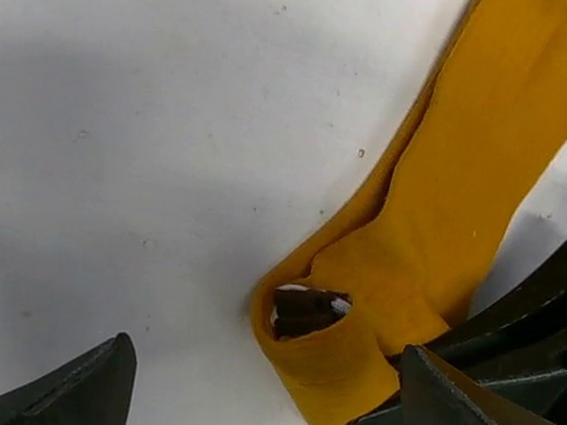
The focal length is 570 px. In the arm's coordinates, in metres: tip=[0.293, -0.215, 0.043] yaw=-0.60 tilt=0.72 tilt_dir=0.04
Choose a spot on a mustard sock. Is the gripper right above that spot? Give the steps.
Mustard sock: at (559, 12)
Going straight down, the gripper lands at: (205, 302)
Error right in the image ~ 0.141 m
Error up in the image ~ 0.081 m
Image right, in the arm's axes = (cos(yaw), sin(yaw)) = (cos(-0.60), sin(-0.60)) = (0.825, -0.565)
Image up, in the arm's axes = (-sin(yaw), cos(yaw)) = (0.565, 0.825)
Move = error right * image right + error up * image up = 0.141 * (0.825, -0.565) + 0.081 * (0.565, 0.825) = (0.162, -0.013) m
Target = tip + move = (0.293, -0.215) + (0.162, -0.013) = (0.455, -0.228) m
Length of the move = sqrt(0.162**2 + (-0.013)**2) = 0.163 m
Lined up (within 0.02 m)? 0.163 >= 0.02, so no
